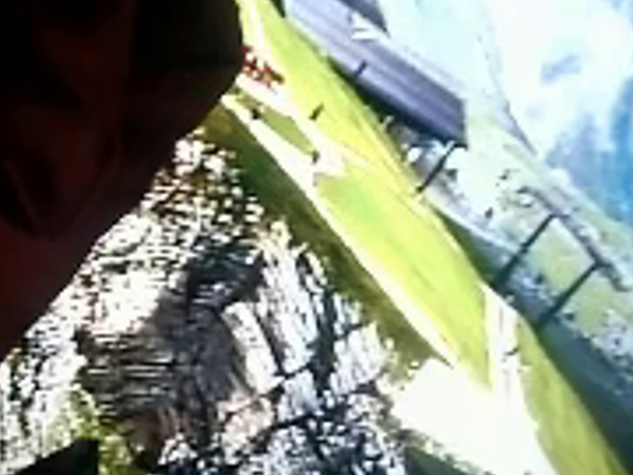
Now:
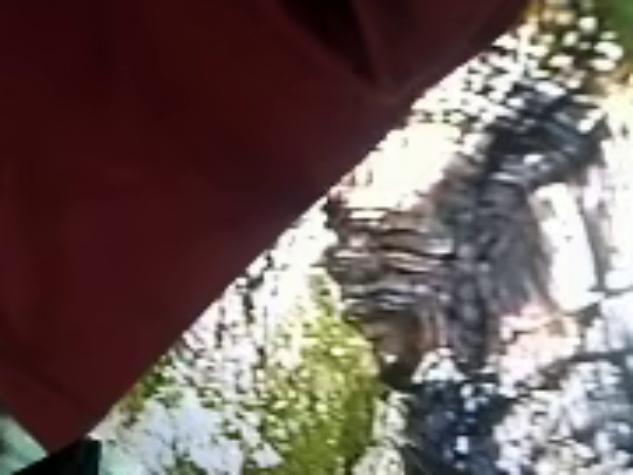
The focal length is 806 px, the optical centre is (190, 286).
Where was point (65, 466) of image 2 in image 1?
on the gripper
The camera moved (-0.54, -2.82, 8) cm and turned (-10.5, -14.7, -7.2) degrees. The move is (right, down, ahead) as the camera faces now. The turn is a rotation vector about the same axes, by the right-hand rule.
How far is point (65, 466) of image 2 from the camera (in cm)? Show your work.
Match in image 1: it moves with the camera, so can't triangulate
Depth ≈ 14.7 cm
